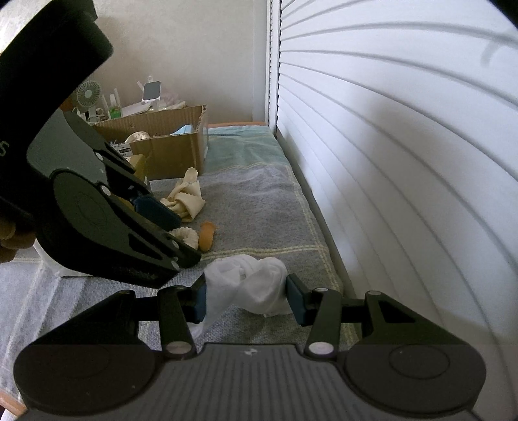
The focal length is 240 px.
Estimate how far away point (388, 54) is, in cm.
10.6
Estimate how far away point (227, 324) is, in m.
0.161
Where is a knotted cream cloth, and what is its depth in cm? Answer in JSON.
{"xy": [184, 200], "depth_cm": 23.5}
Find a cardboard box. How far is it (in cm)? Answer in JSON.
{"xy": [170, 155], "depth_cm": 29.0}
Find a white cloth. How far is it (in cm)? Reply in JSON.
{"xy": [252, 284], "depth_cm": 13.8}
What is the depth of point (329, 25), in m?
0.175
